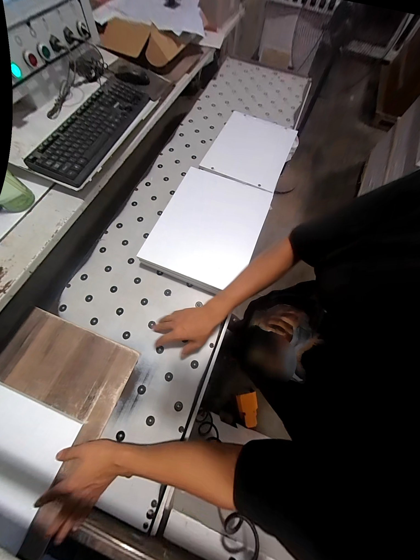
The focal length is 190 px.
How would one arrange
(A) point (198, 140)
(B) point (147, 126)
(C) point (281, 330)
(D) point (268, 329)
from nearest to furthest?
(C) point (281, 330) < (D) point (268, 329) < (B) point (147, 126) < (A) point (198, 140)

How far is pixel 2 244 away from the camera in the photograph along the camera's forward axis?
0.44 metres

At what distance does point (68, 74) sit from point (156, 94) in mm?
253

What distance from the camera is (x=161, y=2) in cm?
66.6

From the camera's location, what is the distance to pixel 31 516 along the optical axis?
0.36 meters

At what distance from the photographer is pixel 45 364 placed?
45.7 centimetres

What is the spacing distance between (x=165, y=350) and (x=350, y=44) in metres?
1.99

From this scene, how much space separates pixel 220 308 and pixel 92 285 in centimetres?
39.4

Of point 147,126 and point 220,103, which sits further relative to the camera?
point 220,103

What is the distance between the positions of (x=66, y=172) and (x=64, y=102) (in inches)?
11.19

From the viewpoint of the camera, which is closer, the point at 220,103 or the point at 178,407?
the point at 178,407

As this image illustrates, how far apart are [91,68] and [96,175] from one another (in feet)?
1.31

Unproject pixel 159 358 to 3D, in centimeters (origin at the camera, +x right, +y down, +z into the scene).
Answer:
(-13.4, 20.5, 48.7)

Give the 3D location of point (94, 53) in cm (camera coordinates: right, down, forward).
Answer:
(-35.5, -69.3, 56.9)

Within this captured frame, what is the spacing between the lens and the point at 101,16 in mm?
671

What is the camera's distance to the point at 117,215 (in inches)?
24.80

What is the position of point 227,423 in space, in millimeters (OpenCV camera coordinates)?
(106, 876, 1131)

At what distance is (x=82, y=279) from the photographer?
548 millimetres

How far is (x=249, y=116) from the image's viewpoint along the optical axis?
0.82 metres

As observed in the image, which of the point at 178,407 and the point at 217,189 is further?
the point at 217,189

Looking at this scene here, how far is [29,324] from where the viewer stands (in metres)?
0.49

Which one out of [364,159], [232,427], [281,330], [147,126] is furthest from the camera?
[364,159]

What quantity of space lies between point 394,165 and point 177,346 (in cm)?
201.6
